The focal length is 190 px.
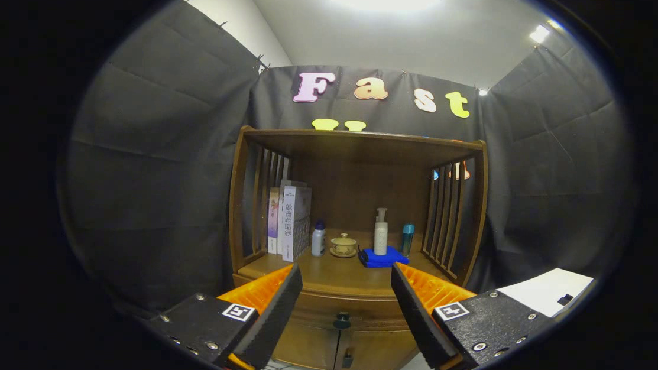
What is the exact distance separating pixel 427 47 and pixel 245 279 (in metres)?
2.803

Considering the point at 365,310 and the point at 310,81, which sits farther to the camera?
the point at 310,81

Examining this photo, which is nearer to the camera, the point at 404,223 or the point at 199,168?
the point at 404,223

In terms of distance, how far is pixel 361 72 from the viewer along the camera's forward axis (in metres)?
1.330

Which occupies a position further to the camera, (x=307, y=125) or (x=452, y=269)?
(x=307, y=125)

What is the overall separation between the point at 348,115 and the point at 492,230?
4.186 feet

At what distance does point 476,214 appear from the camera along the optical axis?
31.2 centimetres

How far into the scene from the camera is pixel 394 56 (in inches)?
72.36

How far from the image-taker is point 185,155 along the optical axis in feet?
2.590

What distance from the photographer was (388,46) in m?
1.728

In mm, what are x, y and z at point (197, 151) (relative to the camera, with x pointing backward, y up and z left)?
(-862, 203, 719)

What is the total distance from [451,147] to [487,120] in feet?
3.866

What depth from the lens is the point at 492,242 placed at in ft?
2.592

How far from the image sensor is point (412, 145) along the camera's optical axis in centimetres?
37.0

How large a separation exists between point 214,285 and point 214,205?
1.798ft

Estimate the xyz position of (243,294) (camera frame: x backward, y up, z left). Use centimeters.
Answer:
(-9.4, -7.8, 5.5)

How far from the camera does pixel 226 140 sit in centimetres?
103.8

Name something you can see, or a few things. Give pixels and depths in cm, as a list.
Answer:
- countertop stand books (290, 219): 51.4 cm
- dark round knob (342, 320): 33.1 cm
- brown wooden cabinet (352, 294): 35.5 cm
- saucer (349, 255): 57.7 cm
- small white bottle (318, 239): 57.6 cm
- pump bottle (380, 231): 59.0 cm
